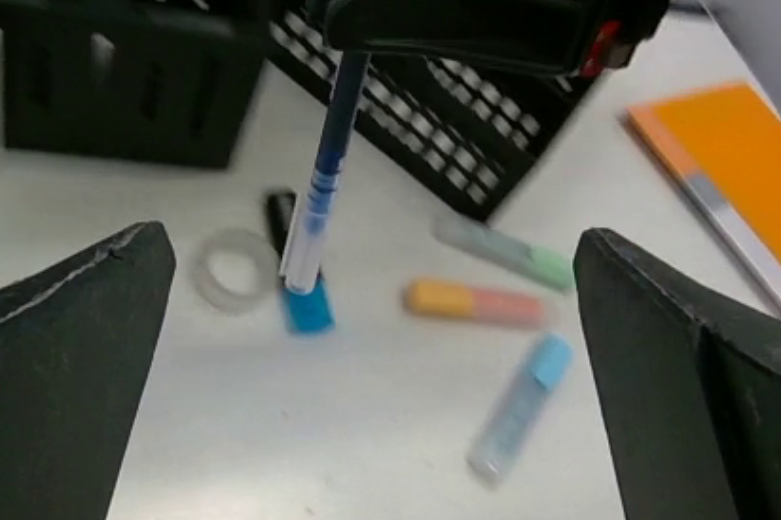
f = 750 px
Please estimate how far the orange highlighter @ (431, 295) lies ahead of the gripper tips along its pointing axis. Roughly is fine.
170 mm or so.

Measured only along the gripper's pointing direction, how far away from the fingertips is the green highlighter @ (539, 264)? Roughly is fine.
About 217 mm.

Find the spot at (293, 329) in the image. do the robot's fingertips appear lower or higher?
The robot's fingertips are higher in the image.

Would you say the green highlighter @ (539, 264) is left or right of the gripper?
The green highlighter @ (539, 264)? right.

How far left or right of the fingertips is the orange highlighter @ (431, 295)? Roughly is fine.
27 mm right, more or less.

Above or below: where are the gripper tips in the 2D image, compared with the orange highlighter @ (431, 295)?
In the 2D image, the gripper tips are above the orange highlighter @ (431, 295).

